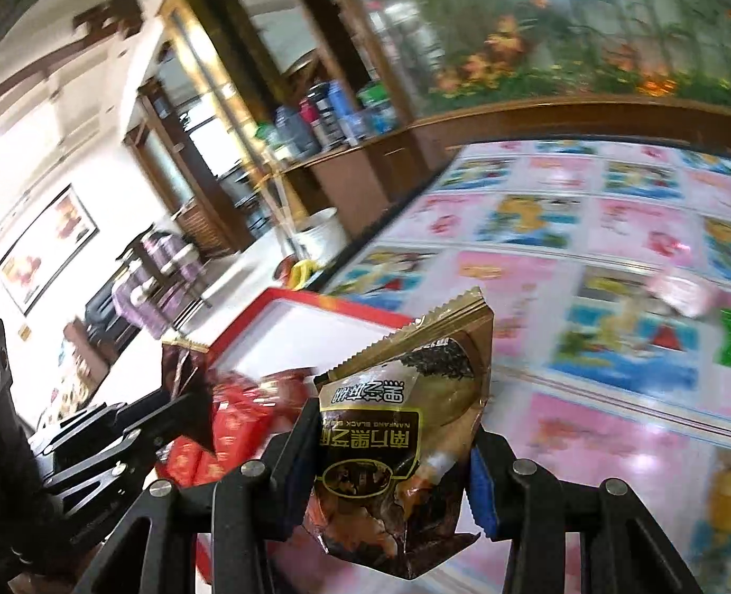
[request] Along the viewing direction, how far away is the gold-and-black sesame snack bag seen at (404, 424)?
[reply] 9.1 cm
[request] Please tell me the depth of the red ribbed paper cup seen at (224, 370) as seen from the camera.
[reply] I can't see the red ribbed paper cup here.
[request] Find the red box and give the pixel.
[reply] (246, 321)
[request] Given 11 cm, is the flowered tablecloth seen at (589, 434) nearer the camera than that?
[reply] no
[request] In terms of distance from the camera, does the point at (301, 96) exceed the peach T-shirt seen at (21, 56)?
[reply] I can't answer that: there isn't a peach T-shirt in the photo.
